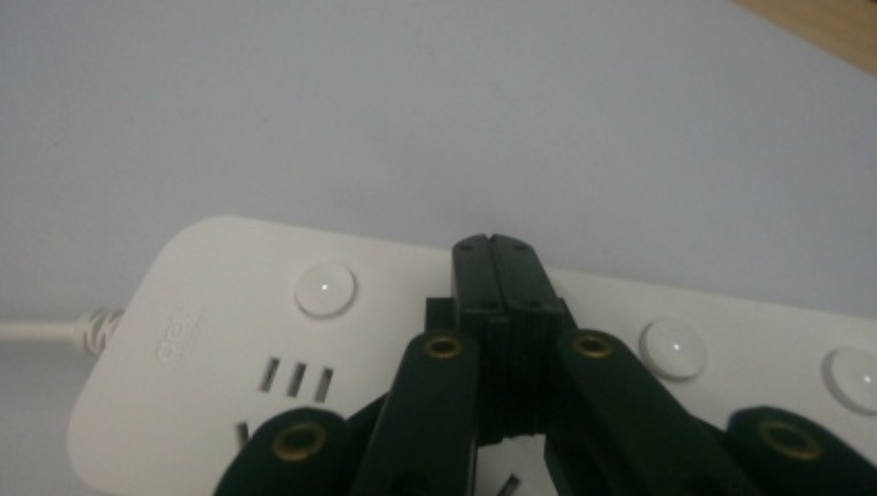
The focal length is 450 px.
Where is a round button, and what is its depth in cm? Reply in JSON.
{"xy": [327, 284], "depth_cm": 10.9}
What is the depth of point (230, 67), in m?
0.193
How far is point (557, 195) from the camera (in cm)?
16.2
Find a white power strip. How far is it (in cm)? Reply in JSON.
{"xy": [271, 319], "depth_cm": 10.6}
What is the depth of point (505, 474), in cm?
7.5
